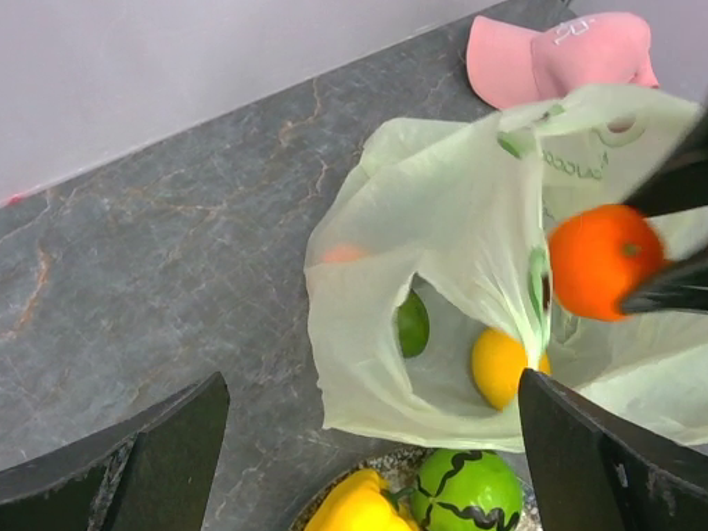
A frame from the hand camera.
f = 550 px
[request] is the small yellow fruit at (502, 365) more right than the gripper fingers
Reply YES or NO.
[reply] YES.
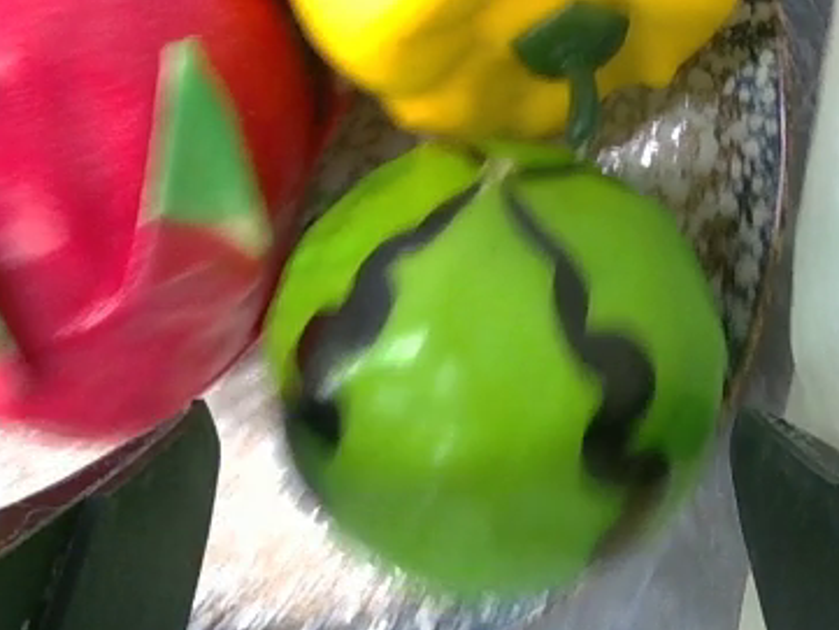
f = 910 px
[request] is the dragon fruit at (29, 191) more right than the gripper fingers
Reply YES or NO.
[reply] NO.
